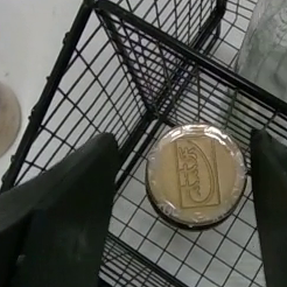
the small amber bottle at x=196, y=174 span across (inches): 1.1
